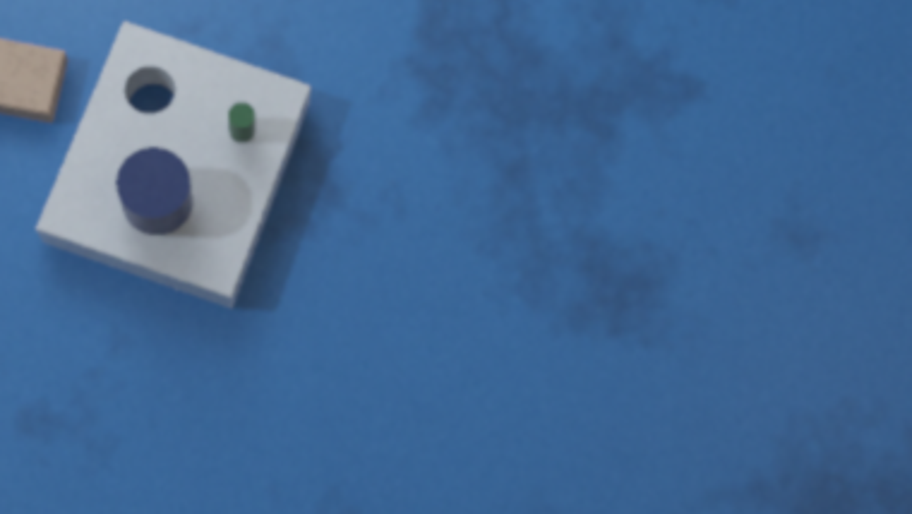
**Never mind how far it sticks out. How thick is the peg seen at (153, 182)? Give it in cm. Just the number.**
2.3

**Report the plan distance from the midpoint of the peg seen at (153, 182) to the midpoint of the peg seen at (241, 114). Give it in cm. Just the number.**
3.6

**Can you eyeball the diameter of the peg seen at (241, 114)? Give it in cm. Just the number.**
0.9

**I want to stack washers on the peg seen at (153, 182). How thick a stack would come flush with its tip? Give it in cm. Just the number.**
2.1

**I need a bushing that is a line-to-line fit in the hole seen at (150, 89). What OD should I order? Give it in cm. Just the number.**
1.7

